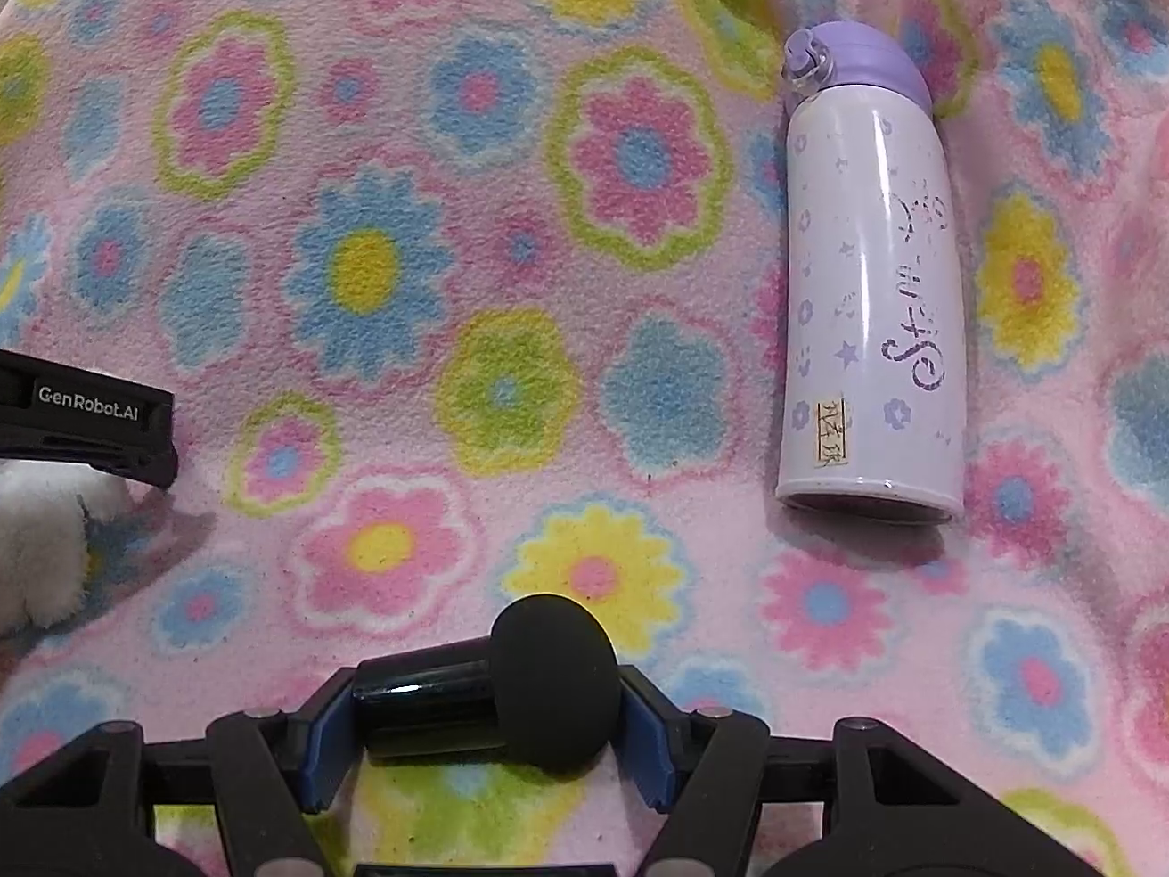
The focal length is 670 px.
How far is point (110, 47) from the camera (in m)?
0.21
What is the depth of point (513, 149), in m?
0.21
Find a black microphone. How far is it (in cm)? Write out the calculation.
Pixel: (533, 693)
Opposite edges: (353, 683), (618, 683)
Span in pixels = 618 - 353 = 265 px
Real span ~ 5.0 cm
Depth = focal length * real span / span in pixels = 670 * 5.0 / 265 = 12.6 cm
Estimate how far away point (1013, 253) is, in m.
0.17
